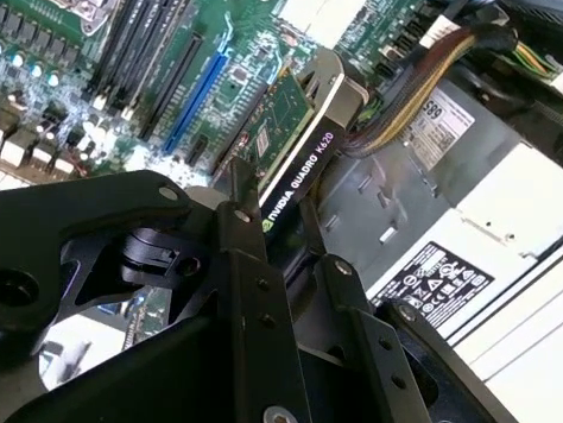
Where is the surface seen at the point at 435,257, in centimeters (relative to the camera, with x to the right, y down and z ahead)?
(8.3, 2.5, 26.2)

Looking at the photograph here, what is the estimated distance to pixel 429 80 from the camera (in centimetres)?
27.8

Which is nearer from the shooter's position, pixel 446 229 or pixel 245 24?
pixel 446 229

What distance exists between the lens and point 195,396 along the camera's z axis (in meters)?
0.07

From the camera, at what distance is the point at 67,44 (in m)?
0.32

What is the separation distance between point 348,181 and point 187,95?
136mm

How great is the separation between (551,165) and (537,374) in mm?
465

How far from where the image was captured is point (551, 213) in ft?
0.83

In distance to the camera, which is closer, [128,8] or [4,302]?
[4,302]

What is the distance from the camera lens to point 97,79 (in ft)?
1.09

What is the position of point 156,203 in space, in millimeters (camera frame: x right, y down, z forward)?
(-28, -2, 103)

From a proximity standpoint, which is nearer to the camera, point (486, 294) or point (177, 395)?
point (177, 395)

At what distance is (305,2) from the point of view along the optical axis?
1.044ft

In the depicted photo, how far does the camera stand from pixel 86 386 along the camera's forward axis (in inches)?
2.41

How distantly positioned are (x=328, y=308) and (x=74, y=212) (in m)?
0.06

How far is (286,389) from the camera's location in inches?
2.80

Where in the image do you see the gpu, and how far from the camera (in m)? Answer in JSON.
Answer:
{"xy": [298, 152], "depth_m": 0.146}

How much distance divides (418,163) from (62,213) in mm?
242
